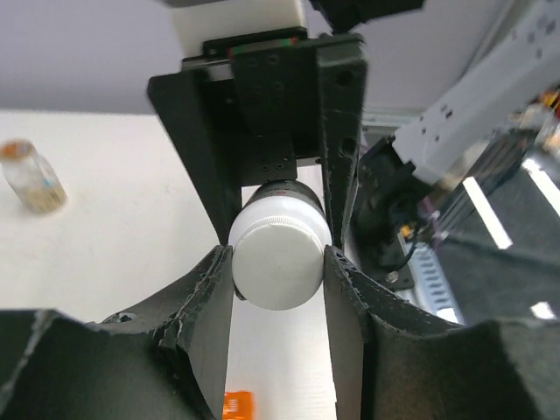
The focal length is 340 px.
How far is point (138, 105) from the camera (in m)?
0.64
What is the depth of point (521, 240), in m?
0.54
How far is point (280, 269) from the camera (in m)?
0.14
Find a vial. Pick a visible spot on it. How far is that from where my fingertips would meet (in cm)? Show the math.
Where the fingertips would meet: at (280, 255), depth ≈ 14.9 cm
Vial: at (30, 175), depth ≈ 41.8 cm
Ahead = object depth - fingertip depth = 41.8 - 14.9 = 26.9 cm
Right of the fingertips ≈ -30.8 cm
Down from the fingertips ≈ -6.5 cm
Distance = √(ahead² + right² + down²) = √(26.9² + (-30.8)² + (-6.5)²) = 41.4 cm
